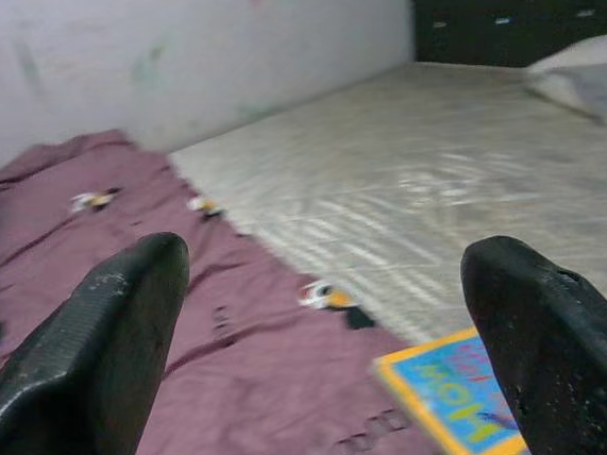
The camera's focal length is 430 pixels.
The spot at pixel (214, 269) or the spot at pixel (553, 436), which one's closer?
the spot at pixel (553, 436)
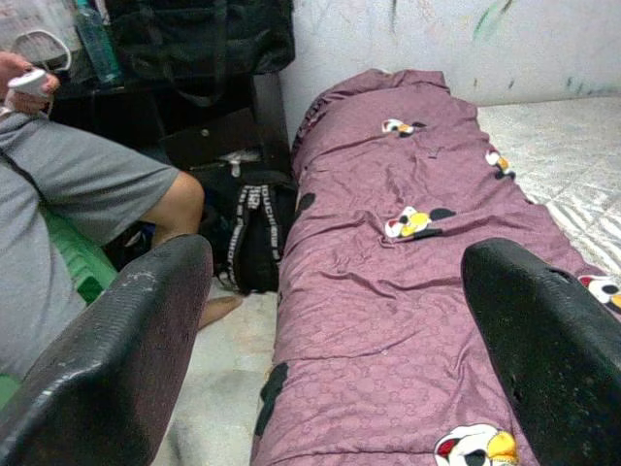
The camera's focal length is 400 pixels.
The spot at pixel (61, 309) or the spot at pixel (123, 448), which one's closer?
the spot at pixel (123, 448)
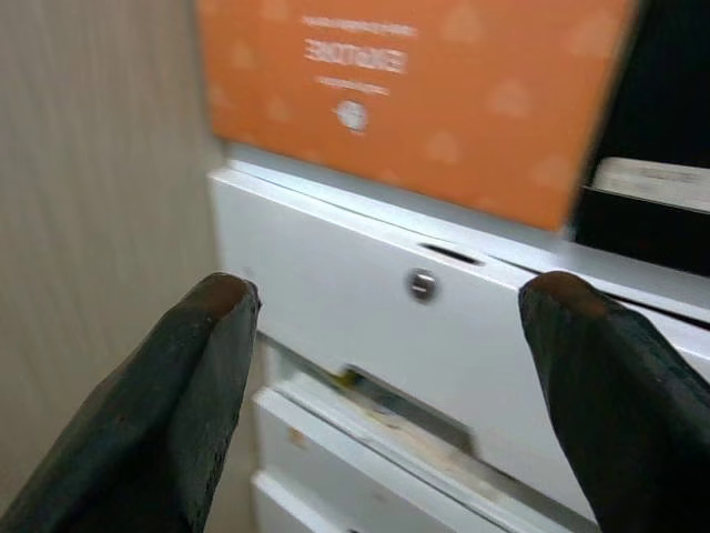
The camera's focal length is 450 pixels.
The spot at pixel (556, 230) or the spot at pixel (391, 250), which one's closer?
the spot at pixel (556, 230)
